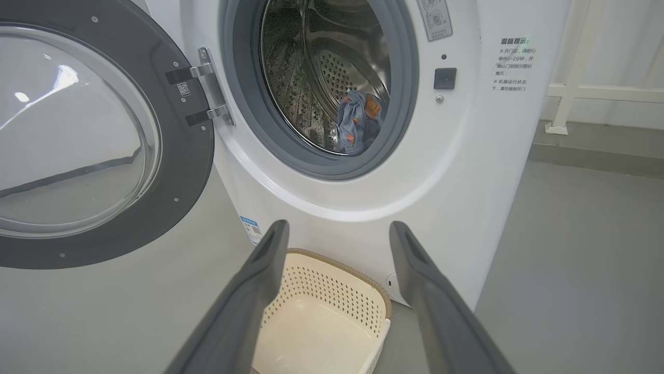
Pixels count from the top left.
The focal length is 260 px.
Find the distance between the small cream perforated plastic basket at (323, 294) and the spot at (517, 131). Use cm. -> 45.3 cm
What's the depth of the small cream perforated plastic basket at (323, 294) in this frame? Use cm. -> 53.9 cm
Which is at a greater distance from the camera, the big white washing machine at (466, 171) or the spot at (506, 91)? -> the big white washing machine at (466, 171)
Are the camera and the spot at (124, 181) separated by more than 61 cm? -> no
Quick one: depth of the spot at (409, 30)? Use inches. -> 10.3 in
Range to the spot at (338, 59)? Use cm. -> 60.7 cm
